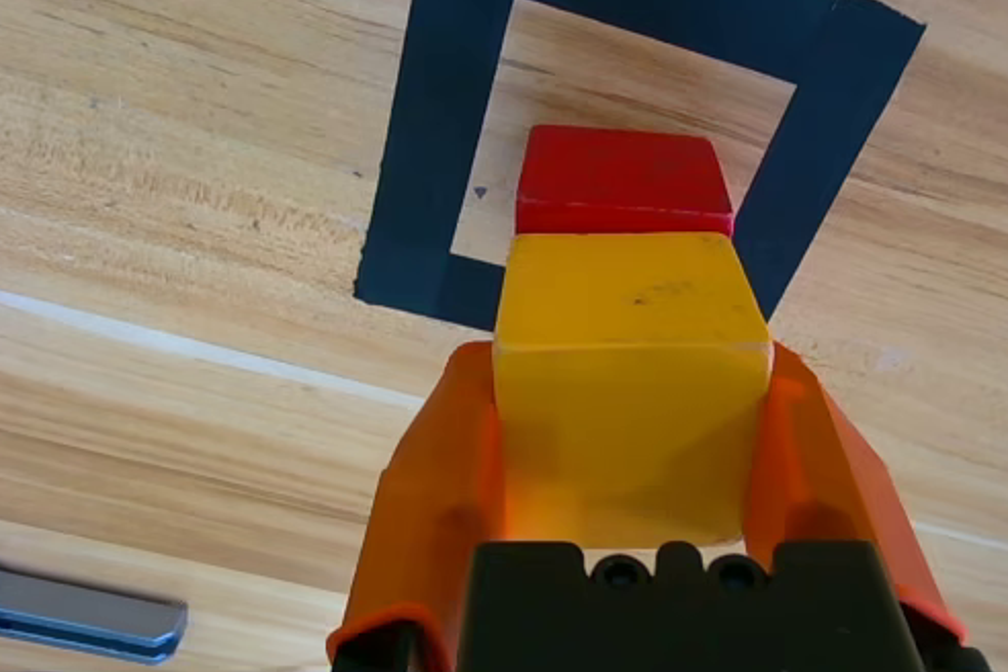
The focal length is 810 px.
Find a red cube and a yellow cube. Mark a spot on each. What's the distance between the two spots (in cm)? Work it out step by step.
Red cube: at (621, 185), depth: about 14.9 cm
Yellow cube: at (630, 349), depth: about 11.6 cm
Offset in the image plane: about 2.9 cm
Depth offset = 14.9 - 11.6 = 3.3 cm
Total distance = sqrt(offset in the image plane^2 + depth offset^2) = sqrt(2.9^2 + 3.3^2) = 4.4 cm
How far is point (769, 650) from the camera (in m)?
0.07
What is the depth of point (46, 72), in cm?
17.3
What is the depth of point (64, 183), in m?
0.19
